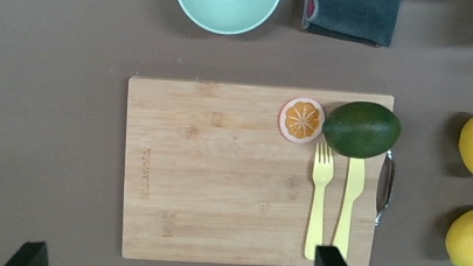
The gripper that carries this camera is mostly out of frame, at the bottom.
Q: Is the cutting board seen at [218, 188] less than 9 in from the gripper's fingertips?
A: no
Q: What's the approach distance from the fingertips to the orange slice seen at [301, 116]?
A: about 16 in
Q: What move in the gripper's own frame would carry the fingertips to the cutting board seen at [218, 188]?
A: 1 in to the right; 4 in down; 16 in forward
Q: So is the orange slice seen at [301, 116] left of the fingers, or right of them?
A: right
